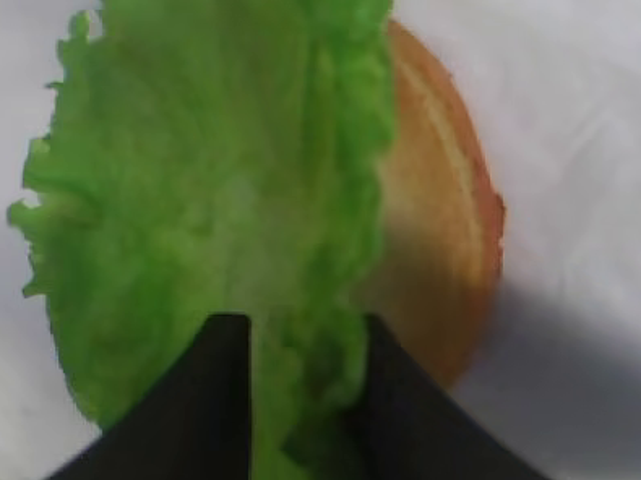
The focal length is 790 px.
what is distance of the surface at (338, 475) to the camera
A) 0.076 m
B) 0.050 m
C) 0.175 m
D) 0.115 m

D)

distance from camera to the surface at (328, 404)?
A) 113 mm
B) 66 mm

A)

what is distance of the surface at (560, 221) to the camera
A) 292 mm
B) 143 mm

B)

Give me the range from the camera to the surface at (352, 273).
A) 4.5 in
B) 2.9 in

A)

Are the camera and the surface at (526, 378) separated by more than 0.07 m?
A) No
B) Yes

B)

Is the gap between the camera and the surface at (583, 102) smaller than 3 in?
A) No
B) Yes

A)

